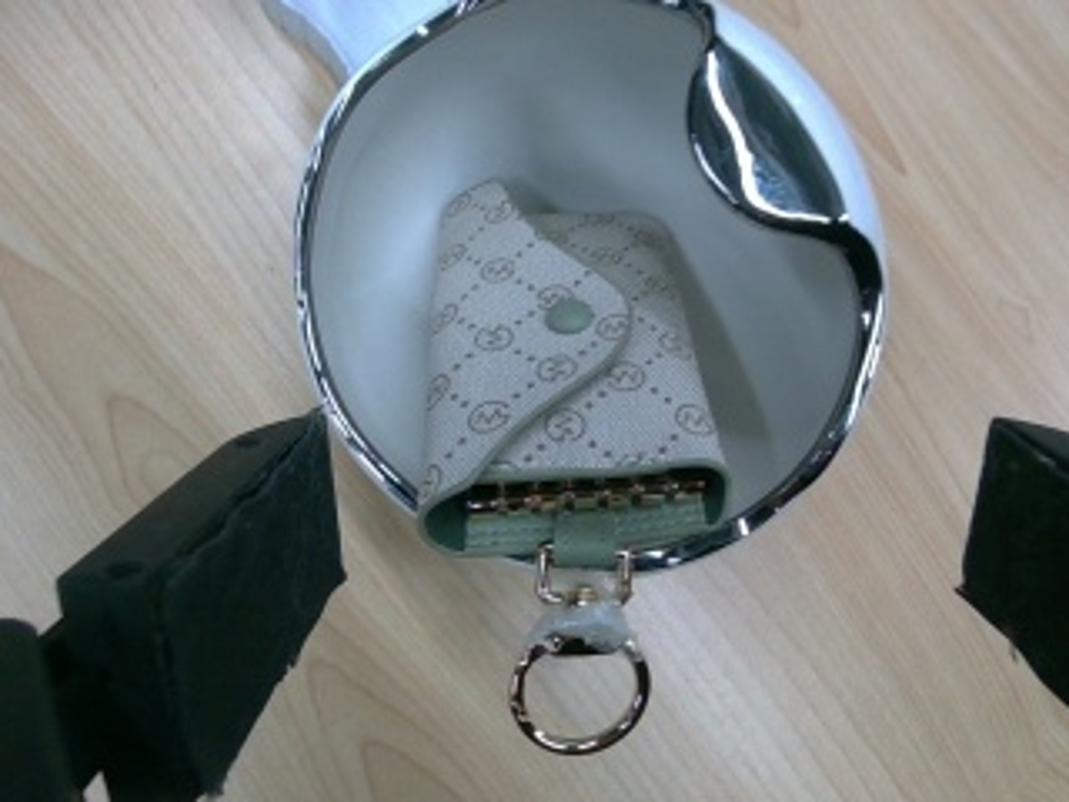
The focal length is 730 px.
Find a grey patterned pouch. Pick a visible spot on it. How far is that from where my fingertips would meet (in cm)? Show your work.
Where the fingertips would meet: pixel (643, 456), depth ~ 11.2 cm
Grey patterned pouch: pixel (576, 462), depth ~ 14.2 cm
Ahead = object depth - fingertip depth = 14.2 - 11.2 = 3.0 cm
Right of the fingertips ~ -1.1 cm
Down from the fingertips ~ 0.3 cm
Distance = sqrt(ahead**2 + right**2 + down**2) = sqrt(3.0**2 + (-1.1)**2 + 0.3**2) = 3.2 cm
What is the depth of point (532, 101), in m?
0.19
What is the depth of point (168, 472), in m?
0.21
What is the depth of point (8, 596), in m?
0.20
